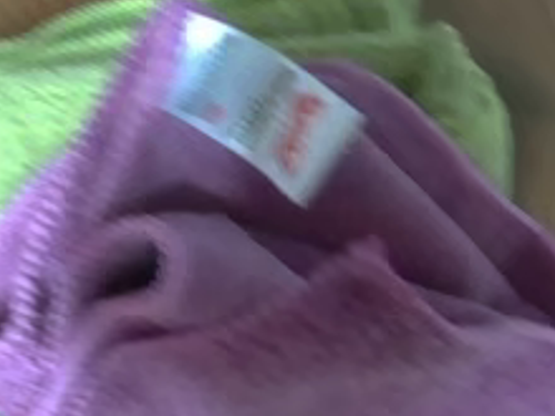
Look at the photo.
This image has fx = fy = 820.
The real-world distance between the point at [145, 170] and the point at [344, 205] is approximately 4.3 centimetres.
Of the two, the point at [523, 296] and the point at [319, 374], the farther is the point at [523, 296].
Depth comparison of the point at [276, 160] and the point at [23, 86]: the farther is the point at [23, 86].
Straight-line distance, the point at [319, 374] to the point at [276, 160]: 4.3 centimetres.
The direct distance between the point at [23, 86] and the point at [523, 296] works out to 13.5 centimetres.
The camera sees the point at [344, 205] at a depth of 17.4 centimetres.
The camera is separated from the point at [160, 44] by 15.6 centimetres.
